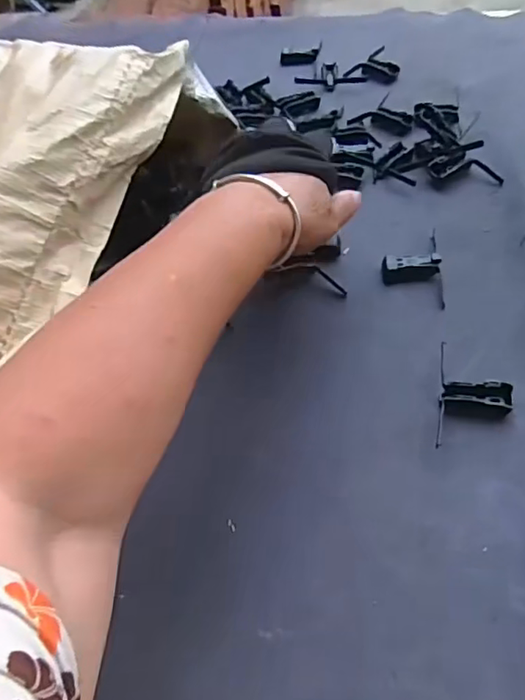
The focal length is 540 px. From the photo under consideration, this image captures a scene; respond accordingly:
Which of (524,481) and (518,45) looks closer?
(524,481)

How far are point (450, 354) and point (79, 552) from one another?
28.4 centimetres

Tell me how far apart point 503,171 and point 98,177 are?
365mm

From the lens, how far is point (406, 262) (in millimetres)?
440

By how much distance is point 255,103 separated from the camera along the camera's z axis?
627 millimetres

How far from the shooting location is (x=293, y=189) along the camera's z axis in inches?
13.48

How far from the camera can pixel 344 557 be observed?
32.6cm

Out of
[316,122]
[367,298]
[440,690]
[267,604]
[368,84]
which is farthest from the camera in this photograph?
[368,84]

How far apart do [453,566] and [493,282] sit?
22.6 cm

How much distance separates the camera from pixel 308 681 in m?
0.290

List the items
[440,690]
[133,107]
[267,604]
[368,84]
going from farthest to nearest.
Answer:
1. [368,84]
2. [133,107]
3. [267,604]
4. [440,690]

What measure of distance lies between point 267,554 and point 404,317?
209 millimetres

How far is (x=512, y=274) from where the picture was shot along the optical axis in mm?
417

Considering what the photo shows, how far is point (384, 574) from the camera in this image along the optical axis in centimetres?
31.4

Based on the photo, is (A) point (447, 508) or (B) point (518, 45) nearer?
(A) point (447, 508)

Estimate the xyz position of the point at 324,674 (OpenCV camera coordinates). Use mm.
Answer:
(36, 178, 290)

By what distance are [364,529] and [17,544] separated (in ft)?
0.678

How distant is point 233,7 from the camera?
125.9 centimetres

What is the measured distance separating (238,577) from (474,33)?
668mm

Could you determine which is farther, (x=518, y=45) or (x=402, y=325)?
(x=518, y=45)

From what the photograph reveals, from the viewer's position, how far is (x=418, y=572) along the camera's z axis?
310 mm

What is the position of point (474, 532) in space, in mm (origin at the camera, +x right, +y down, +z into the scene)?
(131, 112, 316)

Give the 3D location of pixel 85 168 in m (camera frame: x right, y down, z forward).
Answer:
(-0.111, -0.117, 0.365)
